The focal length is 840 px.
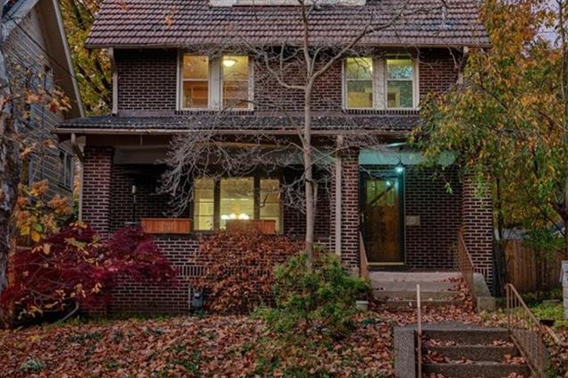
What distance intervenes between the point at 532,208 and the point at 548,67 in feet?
19.0

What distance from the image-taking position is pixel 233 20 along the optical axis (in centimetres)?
2068

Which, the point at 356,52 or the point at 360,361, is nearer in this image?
the point at 360,361

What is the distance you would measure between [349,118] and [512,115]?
470 centimetres

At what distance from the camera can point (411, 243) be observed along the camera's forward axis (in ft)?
66.7

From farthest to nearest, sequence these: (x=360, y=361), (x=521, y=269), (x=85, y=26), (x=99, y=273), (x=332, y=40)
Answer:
1. (x=85, y=26)
2. (x=521, y=269)
3. (x=332, y=40)
4. (x=99, y=273)
5. (x=360, y=361)

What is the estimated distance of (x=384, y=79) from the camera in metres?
20.4

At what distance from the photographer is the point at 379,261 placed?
20.6 meters

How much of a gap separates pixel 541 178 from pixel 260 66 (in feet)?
25.8

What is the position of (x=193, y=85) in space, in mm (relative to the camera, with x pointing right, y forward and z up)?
(-2204, 20552, 2532)

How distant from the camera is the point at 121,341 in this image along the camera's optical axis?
45.4ft

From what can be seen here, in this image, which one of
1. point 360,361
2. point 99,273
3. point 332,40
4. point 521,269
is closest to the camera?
point 360,361

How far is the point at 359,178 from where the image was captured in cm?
1946

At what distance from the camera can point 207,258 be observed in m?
17.7

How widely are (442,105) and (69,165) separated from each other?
51.6ft

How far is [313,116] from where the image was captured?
64.5 ft

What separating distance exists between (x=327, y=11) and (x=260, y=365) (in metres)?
11.2

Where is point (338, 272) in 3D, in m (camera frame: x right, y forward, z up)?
(0.82, 12.72, -1.25)

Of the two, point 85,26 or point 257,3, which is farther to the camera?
point 85,26

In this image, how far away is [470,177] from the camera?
18.4 m

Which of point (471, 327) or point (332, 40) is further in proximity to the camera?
point (332, 40)

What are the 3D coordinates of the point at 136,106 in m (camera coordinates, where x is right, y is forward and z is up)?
(-3.55, 20.29, 1.98)

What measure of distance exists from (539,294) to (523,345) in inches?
382
